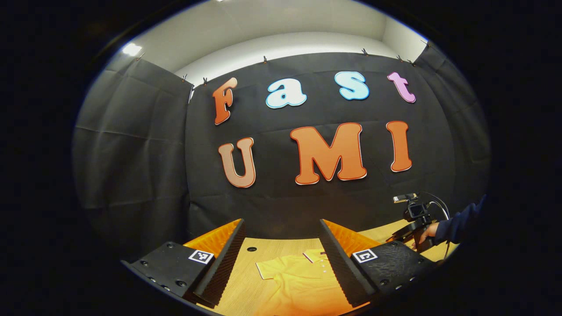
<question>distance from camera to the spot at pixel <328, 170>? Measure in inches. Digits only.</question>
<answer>28.3</answer>
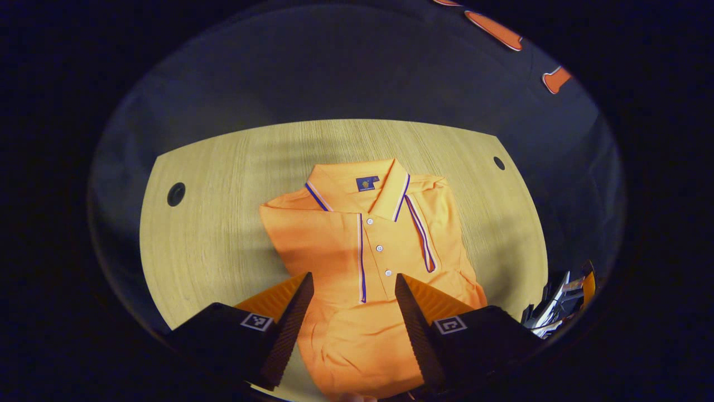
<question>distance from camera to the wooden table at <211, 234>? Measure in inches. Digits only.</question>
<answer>8.8</answer>
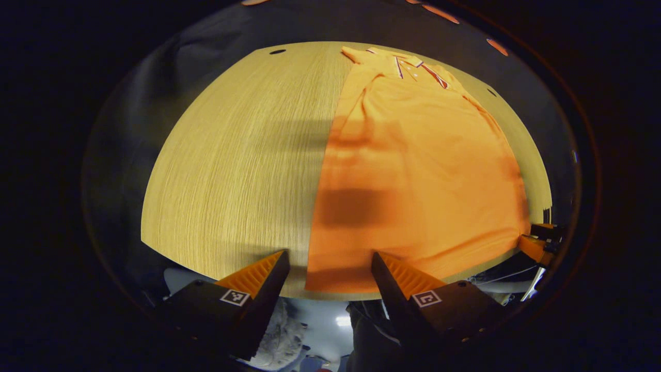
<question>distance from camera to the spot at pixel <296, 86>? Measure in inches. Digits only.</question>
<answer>8.9</answer>
